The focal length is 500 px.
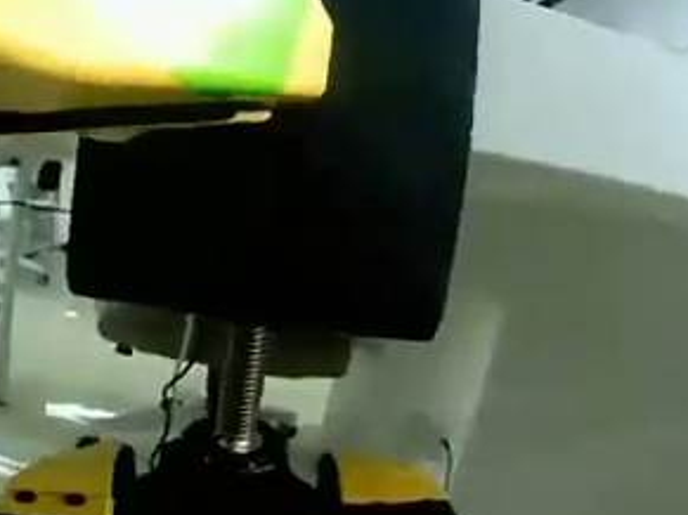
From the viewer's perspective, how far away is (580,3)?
10.759 feet

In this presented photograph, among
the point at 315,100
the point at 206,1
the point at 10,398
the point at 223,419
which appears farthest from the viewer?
the point at 10,398

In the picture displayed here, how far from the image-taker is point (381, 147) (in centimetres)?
5.9

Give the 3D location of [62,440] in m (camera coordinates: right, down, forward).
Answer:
(-0.665, 0.478, 1.038)

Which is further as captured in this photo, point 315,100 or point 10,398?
point 10,398

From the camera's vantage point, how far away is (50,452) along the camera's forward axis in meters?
0.97

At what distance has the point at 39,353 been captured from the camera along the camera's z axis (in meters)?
1.47

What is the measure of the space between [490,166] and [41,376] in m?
1.61

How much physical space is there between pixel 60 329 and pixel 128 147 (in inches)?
80.18

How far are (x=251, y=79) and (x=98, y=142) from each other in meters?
0.03

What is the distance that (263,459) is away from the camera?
0.09 m

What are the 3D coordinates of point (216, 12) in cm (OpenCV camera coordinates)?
(-0.9, -1.8, 3.3)

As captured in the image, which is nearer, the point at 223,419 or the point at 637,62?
the point at 637,62

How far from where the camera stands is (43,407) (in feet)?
3.79

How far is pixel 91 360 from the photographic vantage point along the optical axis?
1546 mm

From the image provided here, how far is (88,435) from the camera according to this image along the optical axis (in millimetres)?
1097

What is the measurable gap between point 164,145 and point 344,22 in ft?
0.09

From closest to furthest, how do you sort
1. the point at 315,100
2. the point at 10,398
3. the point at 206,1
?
the point at 206,1
the point at 315,100
the point at 10,398

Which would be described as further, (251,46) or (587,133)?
(587,133)

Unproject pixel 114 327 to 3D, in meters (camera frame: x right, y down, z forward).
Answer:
(-0.432, 0.142, 0.880)

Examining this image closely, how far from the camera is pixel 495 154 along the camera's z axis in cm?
6.6

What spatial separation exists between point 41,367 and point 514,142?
1678mm
